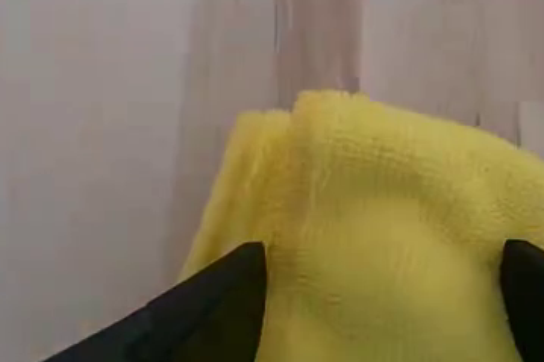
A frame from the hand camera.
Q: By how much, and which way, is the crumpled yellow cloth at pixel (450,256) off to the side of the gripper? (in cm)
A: Right 1.4 cm
